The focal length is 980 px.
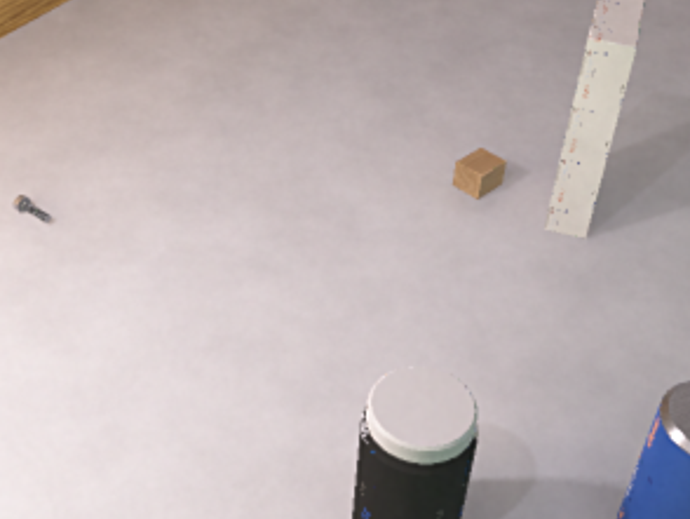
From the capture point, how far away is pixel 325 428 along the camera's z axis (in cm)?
71.3

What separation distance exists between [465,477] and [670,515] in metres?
0.127

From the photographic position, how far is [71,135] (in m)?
0.982

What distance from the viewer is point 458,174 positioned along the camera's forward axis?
3.065 ft

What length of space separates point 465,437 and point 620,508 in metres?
0.160

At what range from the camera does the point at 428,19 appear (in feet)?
3.965

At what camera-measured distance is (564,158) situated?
0.850 metres

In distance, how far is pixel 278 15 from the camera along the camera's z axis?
3.935ft

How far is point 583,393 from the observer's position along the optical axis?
752 millimetres

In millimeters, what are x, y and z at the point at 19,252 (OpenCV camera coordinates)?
(-280, -6, 843)

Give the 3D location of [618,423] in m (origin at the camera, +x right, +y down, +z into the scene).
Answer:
(0.202, 0.122, 0.731)

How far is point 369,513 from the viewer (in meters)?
0.606

